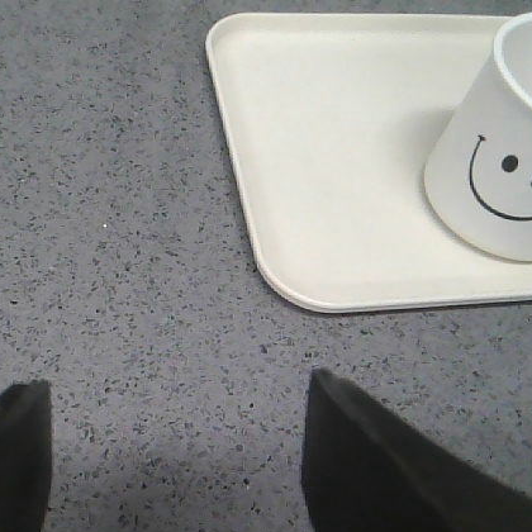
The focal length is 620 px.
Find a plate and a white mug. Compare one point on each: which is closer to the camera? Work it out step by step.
Plate: at (337, 101), depth: about 37.9 cm
White mug: at (503, 174), depth: about 28.4 cm
Compare the depths: 28.4 < 37.9
Closer: white mug
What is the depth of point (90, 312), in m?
0.283
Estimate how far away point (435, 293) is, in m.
0.308
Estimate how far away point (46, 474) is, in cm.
11.4
